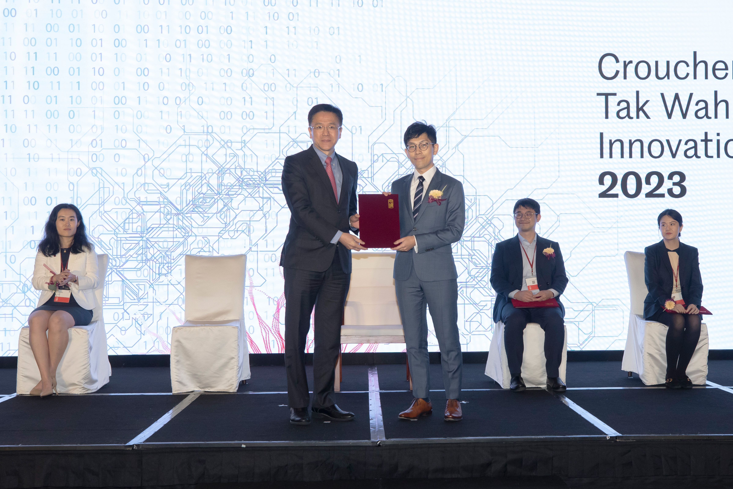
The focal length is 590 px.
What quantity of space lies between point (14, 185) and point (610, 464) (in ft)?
15.2

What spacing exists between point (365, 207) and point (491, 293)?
2.33m

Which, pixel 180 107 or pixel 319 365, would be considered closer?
pixel 319 365

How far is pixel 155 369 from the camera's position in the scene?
4636 mm

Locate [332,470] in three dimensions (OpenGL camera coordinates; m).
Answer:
(-0.15, -0.97, -2.55)

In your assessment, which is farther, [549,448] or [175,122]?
[175,122]

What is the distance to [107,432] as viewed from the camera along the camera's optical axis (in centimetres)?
281

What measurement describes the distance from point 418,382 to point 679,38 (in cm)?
384

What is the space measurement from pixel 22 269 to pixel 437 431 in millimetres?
3732

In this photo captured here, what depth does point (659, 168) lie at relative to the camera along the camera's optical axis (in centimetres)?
490

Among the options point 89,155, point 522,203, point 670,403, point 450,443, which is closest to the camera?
point 450,443

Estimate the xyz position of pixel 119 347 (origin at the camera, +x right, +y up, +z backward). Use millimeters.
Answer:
(-1967, -818, -4734)

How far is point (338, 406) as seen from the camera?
315 cm

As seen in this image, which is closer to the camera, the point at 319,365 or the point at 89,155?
the point at 319,365

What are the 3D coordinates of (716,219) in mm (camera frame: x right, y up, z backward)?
(2904, 205, -4939)

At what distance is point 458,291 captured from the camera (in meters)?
3.92

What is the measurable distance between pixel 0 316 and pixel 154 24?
2624 mm

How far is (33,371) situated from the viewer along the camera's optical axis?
378 centimetres

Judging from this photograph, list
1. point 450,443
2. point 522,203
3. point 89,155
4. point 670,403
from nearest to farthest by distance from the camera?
point 450,443 → point 670,403 → point 522,203 → point 89,155

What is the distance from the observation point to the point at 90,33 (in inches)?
184

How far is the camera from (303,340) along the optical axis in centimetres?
300

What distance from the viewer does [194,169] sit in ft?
15.5

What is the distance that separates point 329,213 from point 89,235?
268 cm
